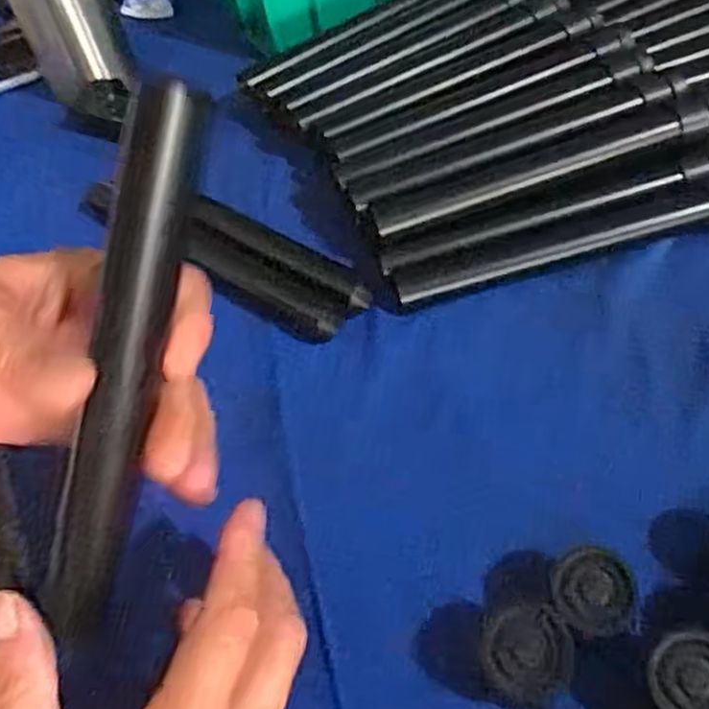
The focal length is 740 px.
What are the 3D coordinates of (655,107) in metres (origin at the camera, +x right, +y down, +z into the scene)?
(0.206, -0.170, 0.458)

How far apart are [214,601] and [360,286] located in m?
0.23

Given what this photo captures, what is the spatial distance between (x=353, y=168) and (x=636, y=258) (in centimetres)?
19.6

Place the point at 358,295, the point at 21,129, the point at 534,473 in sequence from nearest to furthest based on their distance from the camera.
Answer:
1. the point at 534,473
2. the point at 358,295
3. the point at 21,129

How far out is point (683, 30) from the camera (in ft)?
1.74

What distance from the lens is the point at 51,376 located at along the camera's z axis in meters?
0.26

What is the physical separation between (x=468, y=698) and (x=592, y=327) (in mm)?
210

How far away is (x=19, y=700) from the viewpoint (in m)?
0.27

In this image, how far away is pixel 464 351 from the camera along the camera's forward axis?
435mm

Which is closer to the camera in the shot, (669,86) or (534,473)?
(534,473)

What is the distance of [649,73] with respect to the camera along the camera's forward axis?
48.1 cm

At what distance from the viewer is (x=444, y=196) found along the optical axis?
45.4cm

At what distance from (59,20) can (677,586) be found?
1.976 ft

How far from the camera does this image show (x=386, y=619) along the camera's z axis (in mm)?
346

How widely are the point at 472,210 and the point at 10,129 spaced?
0.44 m

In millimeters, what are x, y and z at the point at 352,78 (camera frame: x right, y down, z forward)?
(1, -216, 552)

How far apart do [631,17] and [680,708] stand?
496 millimetres

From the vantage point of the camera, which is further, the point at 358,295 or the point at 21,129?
the point at 21,129

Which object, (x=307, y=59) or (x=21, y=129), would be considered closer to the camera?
(x=307, y=59)

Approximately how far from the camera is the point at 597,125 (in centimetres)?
45.9

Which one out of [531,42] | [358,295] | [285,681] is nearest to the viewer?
[285,681]

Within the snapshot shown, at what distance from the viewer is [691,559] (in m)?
0.33

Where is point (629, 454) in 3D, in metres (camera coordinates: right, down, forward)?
(0.146, 0.050, 0.377)
